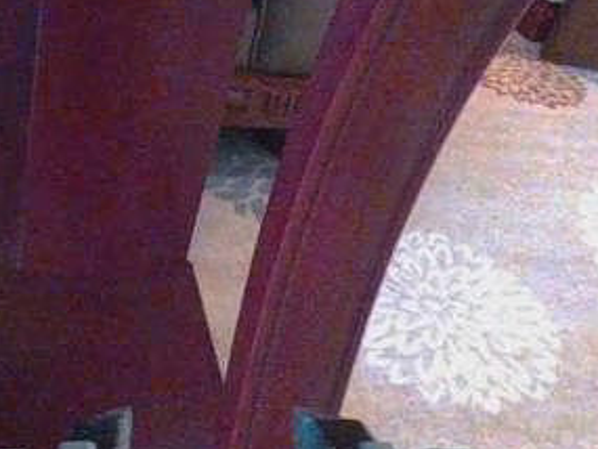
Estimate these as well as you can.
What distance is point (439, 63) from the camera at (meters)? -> around 0.378 meters
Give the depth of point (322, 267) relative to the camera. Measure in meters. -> around 0.451 meters
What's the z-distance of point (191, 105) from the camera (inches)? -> around 30.9 inches
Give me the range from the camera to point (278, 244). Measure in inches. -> around 17.2 inches
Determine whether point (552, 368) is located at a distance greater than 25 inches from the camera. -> yes
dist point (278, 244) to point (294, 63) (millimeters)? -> around 727 millimeters
